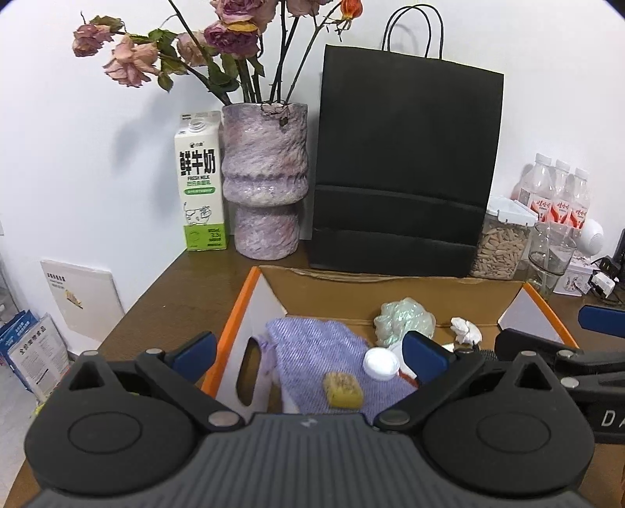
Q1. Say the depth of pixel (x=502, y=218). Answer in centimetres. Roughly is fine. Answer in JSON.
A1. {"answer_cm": 37}

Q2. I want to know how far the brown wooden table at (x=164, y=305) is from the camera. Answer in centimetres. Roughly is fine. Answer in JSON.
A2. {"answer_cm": 36}

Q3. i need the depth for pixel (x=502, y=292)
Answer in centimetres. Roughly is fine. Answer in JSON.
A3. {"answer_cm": 30}

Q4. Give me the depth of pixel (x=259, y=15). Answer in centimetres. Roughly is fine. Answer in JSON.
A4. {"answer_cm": 23}

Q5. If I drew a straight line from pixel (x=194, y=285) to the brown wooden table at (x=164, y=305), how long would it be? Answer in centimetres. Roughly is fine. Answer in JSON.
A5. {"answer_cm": 6}

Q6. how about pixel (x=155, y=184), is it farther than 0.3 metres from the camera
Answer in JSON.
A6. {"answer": true}

